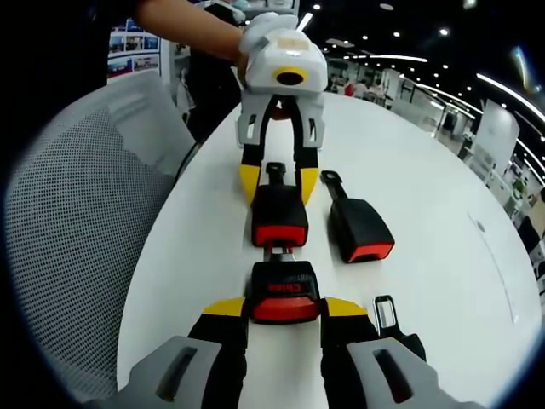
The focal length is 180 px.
Q1. Pixel column 307, row 354 — depth in cm? Return JSON.
A1. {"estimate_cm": 10.2}

Q2. What's the depth to pixel column 215, row 220 in cm? Return JSON.
A2. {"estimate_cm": 19.2}

Q3. Which is further off, pixel column 243, row 290 or pixel column 383, row 205? Return JSON.
A3. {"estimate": "pixel column 383, row 205"}

Q4. Is pixel column 204, row 193 in front of pixel column 415, row 134, as seen from the camera? Return JSON.
A4. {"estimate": true}

Q5. What depth would a depth sensor at the camera report for pixel column 308, row 117 in cm? Return JSON.
A5. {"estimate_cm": 17.1}

Q6. Measure how far pixel column 307, row 354 and pixel column 243, row 290 are from each other. Answer in cm. Return JSON.
A6. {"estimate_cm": 7.4}

